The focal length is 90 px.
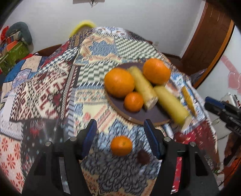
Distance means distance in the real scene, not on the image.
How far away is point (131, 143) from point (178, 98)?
0.17m

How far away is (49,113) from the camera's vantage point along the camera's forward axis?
132mm

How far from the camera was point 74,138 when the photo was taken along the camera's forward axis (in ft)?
0.23

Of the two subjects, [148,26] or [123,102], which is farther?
[148,26]

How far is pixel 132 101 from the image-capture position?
162mm

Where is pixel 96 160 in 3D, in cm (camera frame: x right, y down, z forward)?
(-3.7, 9.6, 11.5)

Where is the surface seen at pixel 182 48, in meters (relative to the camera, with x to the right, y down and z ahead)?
(1.464, -1.151, 1.605)

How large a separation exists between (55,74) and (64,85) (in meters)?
0.04

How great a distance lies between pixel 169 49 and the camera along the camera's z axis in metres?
1.60

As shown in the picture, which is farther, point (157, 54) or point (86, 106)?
point (157, 54)

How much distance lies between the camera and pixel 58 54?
33.4cm

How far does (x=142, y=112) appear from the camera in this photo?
18.1cm

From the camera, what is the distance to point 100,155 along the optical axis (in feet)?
0.40

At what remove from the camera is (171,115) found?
0.15 m

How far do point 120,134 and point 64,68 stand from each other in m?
0.23

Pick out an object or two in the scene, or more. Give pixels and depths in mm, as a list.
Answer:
- loose mandarin (121, 145): 114 mm

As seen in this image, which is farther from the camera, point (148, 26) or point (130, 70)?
point (148, 26)
